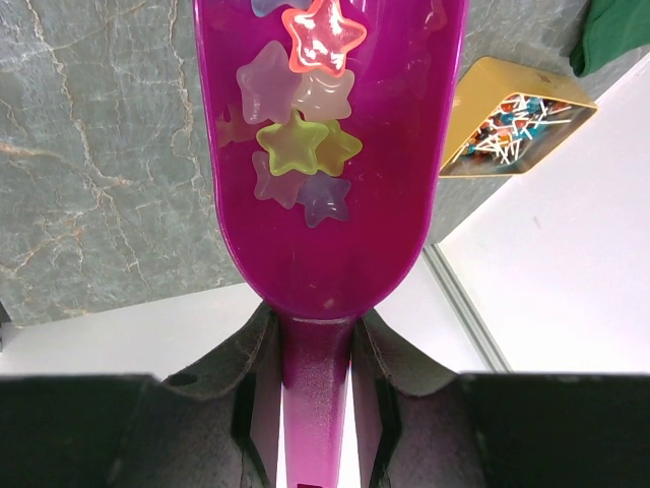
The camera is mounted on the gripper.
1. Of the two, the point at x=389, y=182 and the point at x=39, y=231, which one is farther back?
The point at x=39, y=231
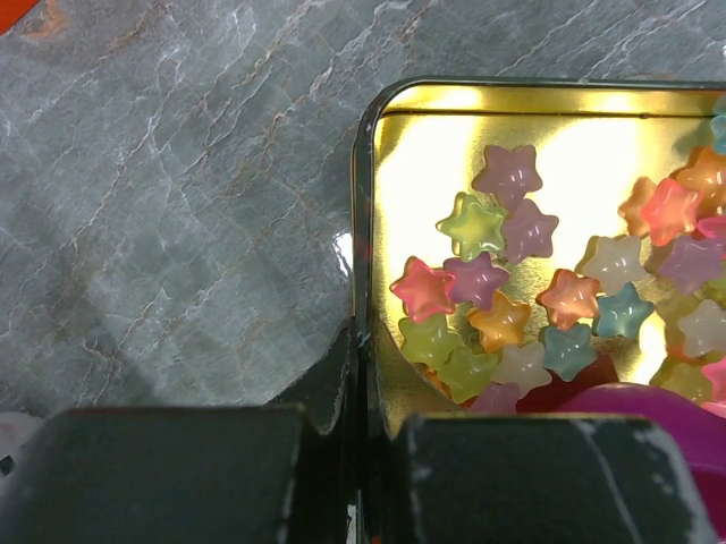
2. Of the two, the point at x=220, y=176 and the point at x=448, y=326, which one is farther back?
The point at x=220, y=176
